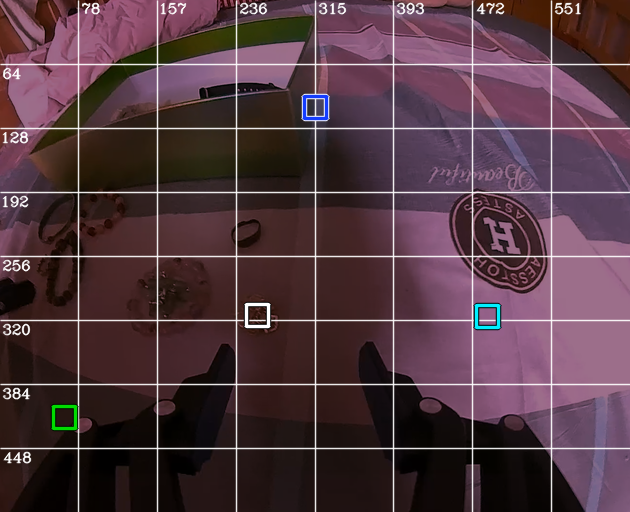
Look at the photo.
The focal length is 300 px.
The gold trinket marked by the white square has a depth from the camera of 16.0 cm.
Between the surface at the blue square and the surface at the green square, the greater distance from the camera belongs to the surface at the blue square.
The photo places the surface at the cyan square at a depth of 15.1 cm.
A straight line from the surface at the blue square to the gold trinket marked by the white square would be 20.9 cm long.
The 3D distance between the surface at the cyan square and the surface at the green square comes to 28.3 cm.
